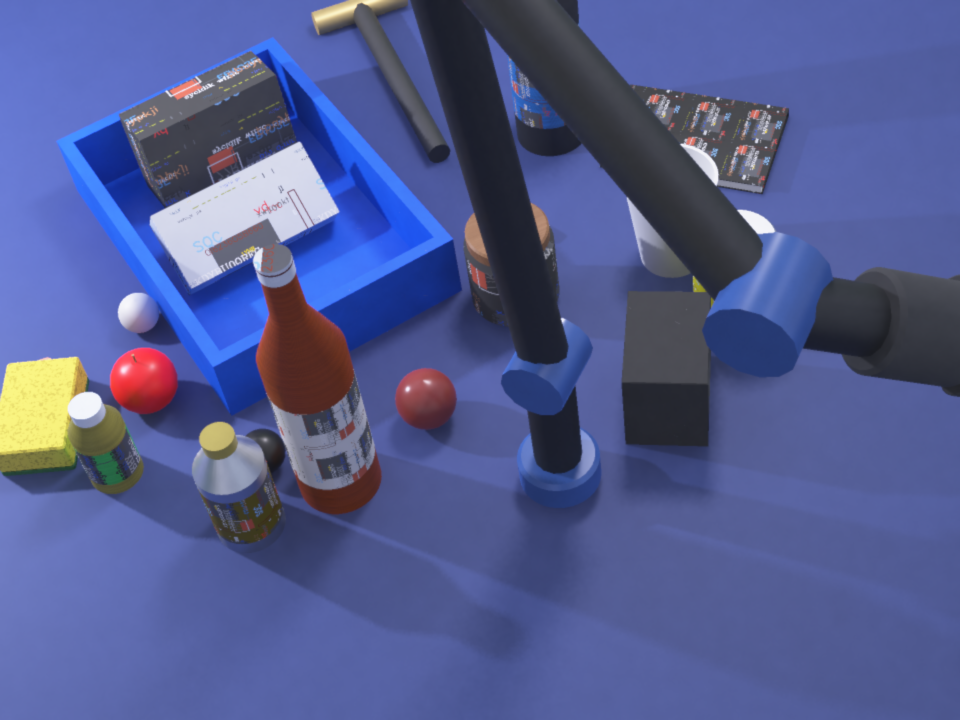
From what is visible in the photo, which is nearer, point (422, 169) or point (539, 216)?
point (539, 216)

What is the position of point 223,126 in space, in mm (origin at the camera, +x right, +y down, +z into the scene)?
(-267, -243, 1694)

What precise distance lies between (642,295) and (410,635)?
1.205 feet

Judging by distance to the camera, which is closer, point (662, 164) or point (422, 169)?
point (662, 164)

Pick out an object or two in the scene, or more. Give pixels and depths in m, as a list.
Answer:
- sponge (39, 415): 1.530 m

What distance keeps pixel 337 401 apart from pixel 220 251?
339mm

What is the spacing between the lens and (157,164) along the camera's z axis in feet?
5.503

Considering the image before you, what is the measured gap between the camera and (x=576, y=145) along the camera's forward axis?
172.6cm

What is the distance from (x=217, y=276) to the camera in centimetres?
163.3

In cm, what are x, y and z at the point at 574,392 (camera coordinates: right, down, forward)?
(7.9, 2.7, 136.2)

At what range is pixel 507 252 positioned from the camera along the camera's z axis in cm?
121.7

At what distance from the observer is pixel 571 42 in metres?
0.953

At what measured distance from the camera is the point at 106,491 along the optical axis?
1.507 m

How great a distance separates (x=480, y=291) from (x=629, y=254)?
6.68 inches

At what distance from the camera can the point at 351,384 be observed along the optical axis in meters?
1.365

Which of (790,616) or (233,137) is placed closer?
(790,616)

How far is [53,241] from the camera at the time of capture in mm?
1727

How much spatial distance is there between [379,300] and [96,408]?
0.947ft
